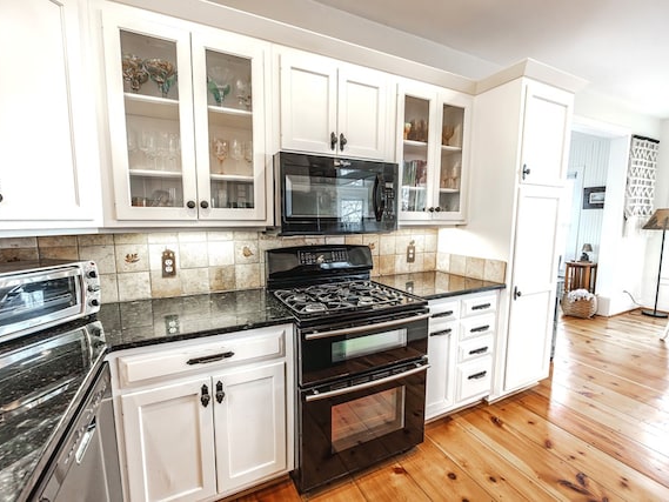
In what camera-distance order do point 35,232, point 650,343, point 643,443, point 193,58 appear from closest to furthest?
point 35,232
point 193,58
point 643,443
point 650,343

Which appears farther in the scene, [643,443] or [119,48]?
[643,443]

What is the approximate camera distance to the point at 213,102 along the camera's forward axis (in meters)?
1.62

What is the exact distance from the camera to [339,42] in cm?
177

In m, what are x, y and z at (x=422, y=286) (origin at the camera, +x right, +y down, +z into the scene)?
(0.60, 0.24, 2.18)

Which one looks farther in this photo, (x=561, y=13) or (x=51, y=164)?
(x=561, y=13)

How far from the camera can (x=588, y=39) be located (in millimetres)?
2480

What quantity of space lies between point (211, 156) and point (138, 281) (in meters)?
0.80

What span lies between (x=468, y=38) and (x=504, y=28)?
0.24m

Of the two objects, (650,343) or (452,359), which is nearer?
(452,359)

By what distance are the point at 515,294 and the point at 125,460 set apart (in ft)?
7.71

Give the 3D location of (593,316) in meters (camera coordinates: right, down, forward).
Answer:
(3.57, 0.91, 4.47)

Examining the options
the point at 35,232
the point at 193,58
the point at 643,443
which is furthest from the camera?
the point at 643,443

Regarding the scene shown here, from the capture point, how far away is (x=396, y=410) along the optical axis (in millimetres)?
1807

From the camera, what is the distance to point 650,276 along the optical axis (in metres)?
4.76

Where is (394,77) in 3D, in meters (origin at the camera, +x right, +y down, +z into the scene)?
(0.38, -1.10, 2.03)

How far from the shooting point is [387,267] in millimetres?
2524

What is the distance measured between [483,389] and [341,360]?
1.36m

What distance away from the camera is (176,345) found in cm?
130

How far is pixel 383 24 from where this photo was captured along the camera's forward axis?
2265 mm

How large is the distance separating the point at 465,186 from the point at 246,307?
1788mm

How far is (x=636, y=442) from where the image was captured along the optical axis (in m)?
2.03

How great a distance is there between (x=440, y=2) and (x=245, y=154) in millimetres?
1592
